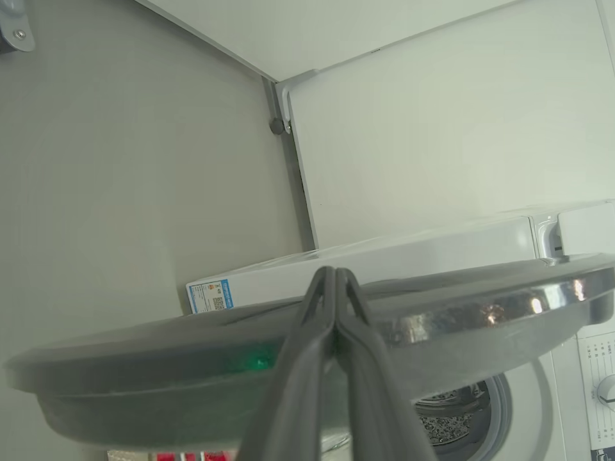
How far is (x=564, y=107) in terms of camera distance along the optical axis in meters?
0.594

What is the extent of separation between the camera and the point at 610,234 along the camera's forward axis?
333 mm

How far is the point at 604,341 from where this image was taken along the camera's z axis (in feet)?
1.193

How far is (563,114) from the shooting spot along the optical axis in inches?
23.47

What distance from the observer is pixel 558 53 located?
585 millimetres

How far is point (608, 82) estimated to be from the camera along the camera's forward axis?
0.553 m

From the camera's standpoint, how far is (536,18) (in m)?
0.594

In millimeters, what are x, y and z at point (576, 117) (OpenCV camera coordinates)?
(561, -236, 587)

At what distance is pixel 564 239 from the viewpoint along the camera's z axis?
35.7 cm

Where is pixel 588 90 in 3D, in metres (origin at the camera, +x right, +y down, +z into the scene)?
(0.577, -0.289, 0.571)

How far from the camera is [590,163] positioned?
1.926 ft
